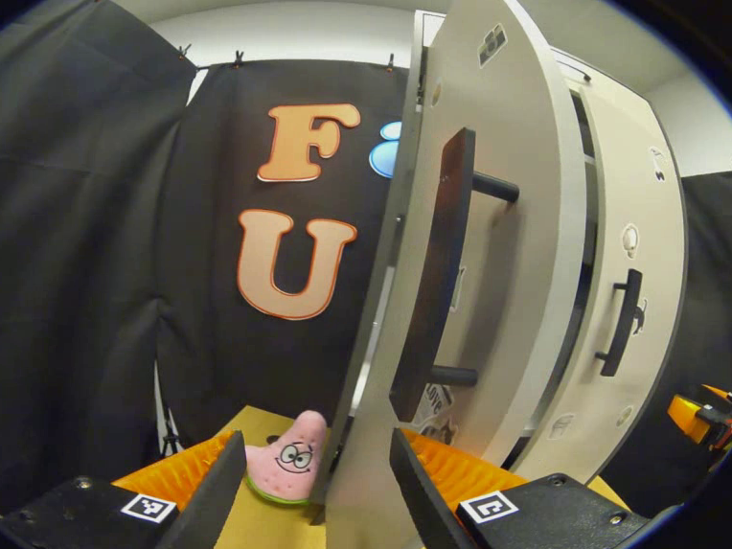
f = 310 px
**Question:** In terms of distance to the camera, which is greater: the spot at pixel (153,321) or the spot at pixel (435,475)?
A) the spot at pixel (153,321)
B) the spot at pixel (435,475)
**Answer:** A

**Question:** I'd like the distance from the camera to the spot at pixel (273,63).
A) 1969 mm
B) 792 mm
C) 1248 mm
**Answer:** B

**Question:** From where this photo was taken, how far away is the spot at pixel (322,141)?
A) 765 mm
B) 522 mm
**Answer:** A

